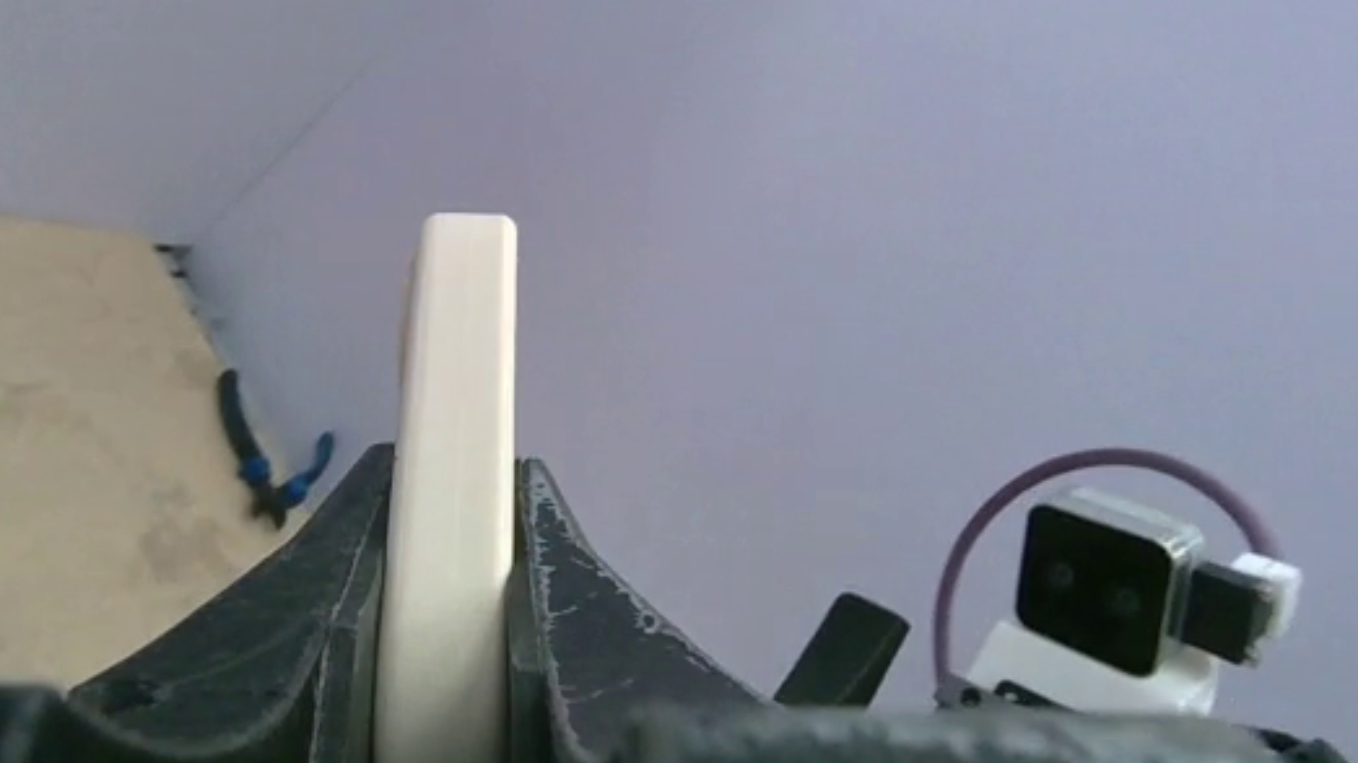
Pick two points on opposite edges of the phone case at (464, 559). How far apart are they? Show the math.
True size ≈ 1.2 cm
Opposite edges: (388, 556), (512, 561)
Apparent size = √((512 - 388)² + (561 - 556)²) = 124 px
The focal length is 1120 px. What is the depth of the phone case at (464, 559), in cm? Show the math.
Depth = focal length · true size / apparent size = 1120 · 1.2 / 124 = 10.8 cm
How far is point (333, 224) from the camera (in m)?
0.965
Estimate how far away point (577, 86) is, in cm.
87.3
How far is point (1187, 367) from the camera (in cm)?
67.8
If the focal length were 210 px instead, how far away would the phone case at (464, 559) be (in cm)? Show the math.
Depth = focal length · true size / apparent size = 210 · 1.2 / 124 = 2.0 cm
